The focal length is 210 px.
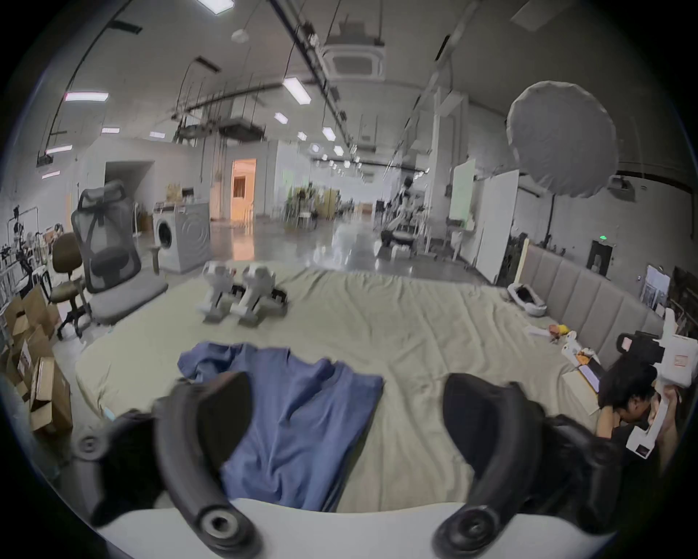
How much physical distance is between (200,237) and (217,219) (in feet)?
17.298

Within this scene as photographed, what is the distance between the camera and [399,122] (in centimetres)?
615.7

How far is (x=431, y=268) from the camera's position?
3269 mm

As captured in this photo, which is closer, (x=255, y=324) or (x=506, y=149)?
(x=255, y=324)

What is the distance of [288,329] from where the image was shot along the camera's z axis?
0.613 meters

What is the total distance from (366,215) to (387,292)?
254.77 inches

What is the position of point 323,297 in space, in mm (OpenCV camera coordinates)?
(-106, 71, 838)

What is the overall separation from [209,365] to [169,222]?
2.262 m

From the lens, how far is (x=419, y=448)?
286 millimetres

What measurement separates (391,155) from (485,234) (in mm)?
5430

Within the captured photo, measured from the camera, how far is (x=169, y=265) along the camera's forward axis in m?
1.857

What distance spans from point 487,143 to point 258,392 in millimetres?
7931

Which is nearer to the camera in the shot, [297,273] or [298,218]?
[297,273]

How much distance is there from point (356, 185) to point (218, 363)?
7.707 m

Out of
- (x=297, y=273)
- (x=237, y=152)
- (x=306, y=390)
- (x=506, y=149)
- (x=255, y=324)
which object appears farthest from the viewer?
(x=237, y=152)

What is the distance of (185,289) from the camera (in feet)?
2.458

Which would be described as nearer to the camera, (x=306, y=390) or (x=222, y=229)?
(x=306, y=390)

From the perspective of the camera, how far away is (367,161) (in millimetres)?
6926

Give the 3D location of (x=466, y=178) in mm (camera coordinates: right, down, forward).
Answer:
(2431, -2105, 3497)

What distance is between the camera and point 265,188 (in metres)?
6.380

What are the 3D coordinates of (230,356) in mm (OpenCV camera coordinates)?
(-298, 191, 444)

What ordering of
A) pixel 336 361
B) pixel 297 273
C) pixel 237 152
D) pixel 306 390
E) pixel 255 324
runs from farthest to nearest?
pixel 237 152 → pixel 297 273 → pixel 255 324 → pixel 336 361 → pixel 306 390

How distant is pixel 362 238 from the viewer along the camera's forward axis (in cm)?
508.6
